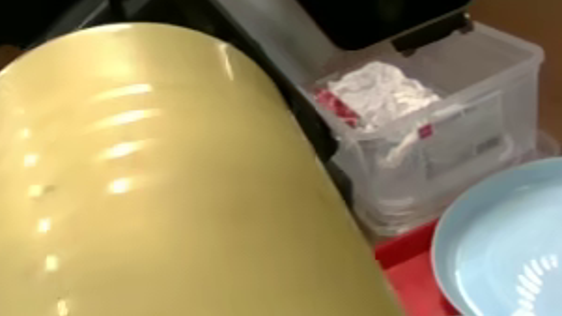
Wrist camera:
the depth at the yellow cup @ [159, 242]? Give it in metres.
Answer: Roughly 0.074 m from the viewpoint.
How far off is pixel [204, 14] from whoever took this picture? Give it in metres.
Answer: 0.162 m.
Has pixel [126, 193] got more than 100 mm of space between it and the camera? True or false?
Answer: false
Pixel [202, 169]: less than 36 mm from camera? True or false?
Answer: false
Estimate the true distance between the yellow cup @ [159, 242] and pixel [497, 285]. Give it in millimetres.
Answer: I get 448 mm.
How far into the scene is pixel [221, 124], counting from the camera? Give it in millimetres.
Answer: Estimated at 93 mm.
